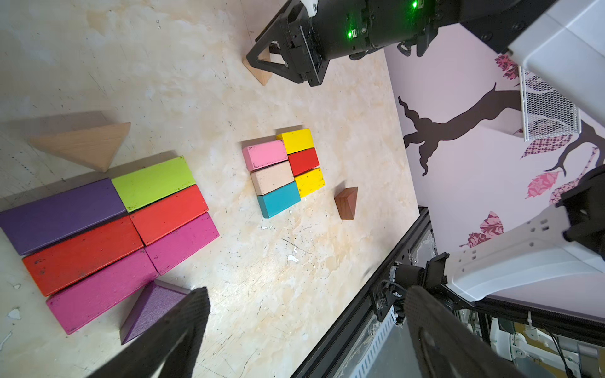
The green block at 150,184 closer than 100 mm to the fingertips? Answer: No
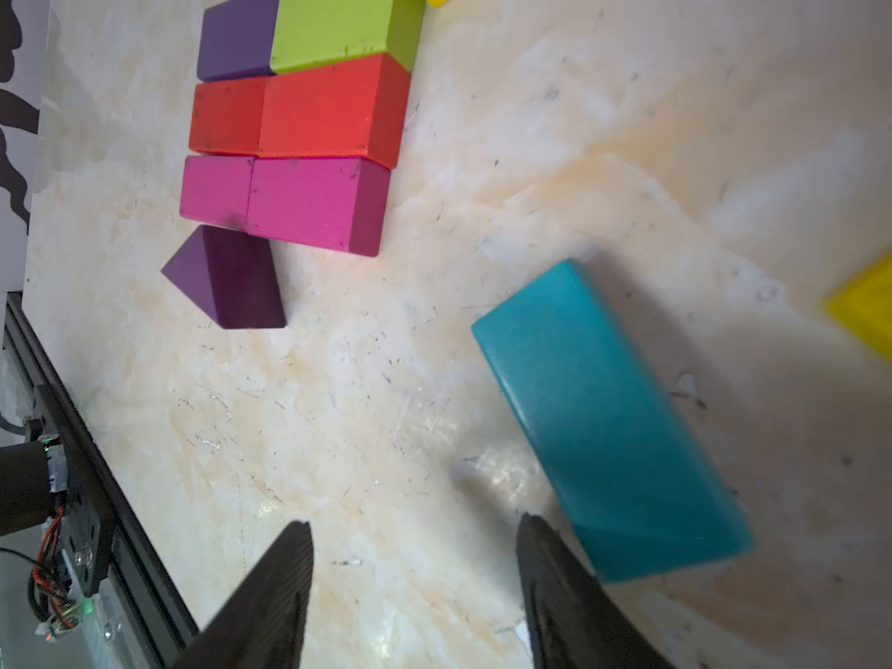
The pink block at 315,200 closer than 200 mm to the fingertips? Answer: Yes
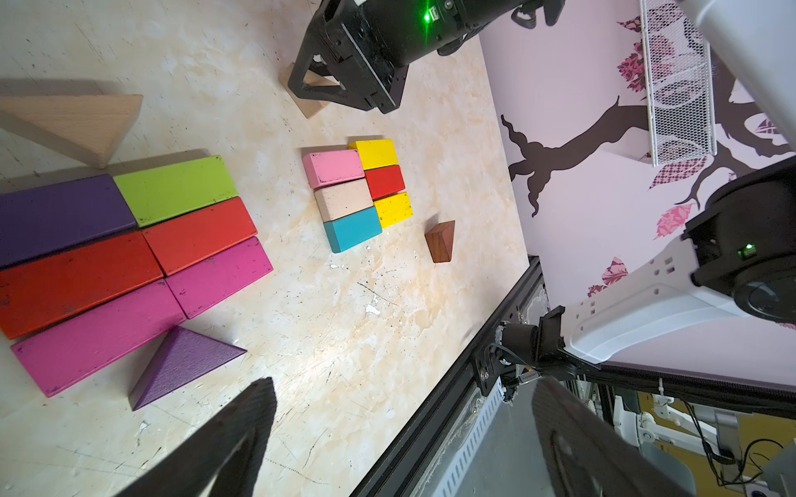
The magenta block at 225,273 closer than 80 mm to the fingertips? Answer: No
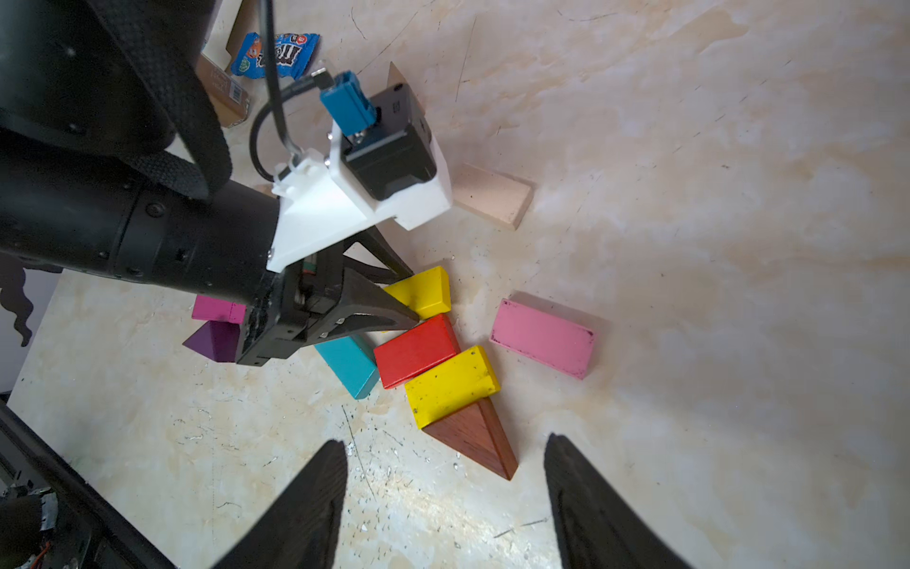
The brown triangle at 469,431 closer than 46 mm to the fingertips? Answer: No
